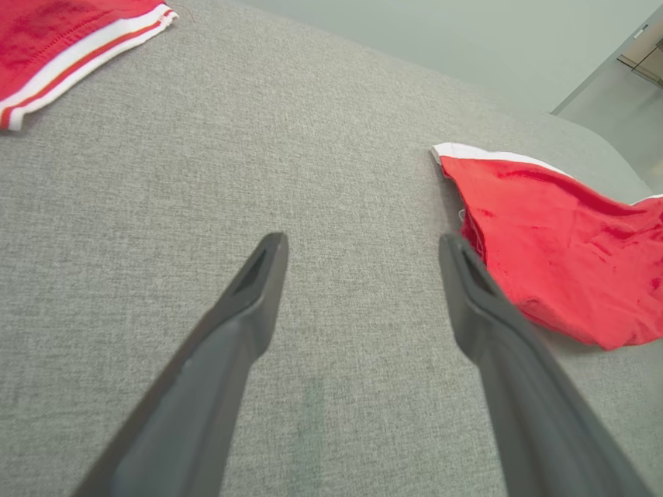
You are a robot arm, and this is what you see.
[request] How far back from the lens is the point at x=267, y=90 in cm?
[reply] 24.9cm.
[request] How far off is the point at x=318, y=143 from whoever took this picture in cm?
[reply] 23.9cm.
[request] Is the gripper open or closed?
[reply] The gripper is open, with a clear gap between its two fingers.
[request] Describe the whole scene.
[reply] A grey, fabric-like surface fills most of the view, with a pale smooth area beyond it. A crumpled red cloth item with a white edge lies on the right, and part of another red cloth item with white and red stripes along its edge shows at the top left. Two grey gripper fingers reach in from the bottom.
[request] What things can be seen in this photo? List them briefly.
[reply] Two red cloth items, a grey fabric surface, gripper fingers
